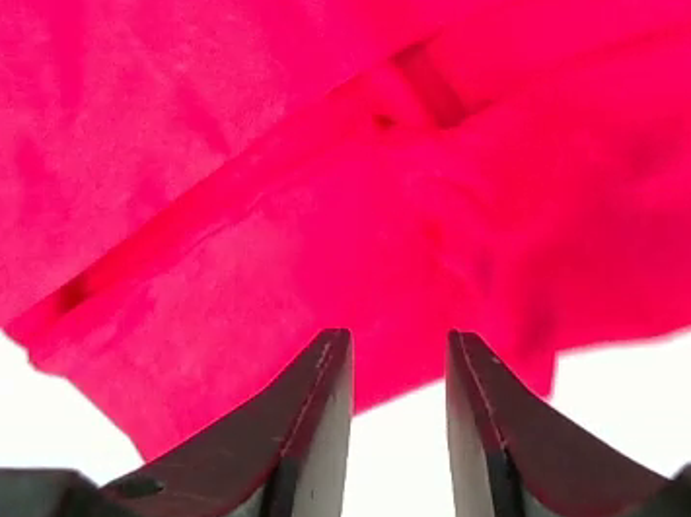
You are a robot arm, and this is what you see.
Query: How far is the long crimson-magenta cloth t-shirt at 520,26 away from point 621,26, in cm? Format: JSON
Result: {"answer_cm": 2.7}
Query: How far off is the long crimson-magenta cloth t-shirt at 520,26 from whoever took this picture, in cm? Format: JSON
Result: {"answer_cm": 20.3}
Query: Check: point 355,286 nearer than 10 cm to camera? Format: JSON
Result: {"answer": false}
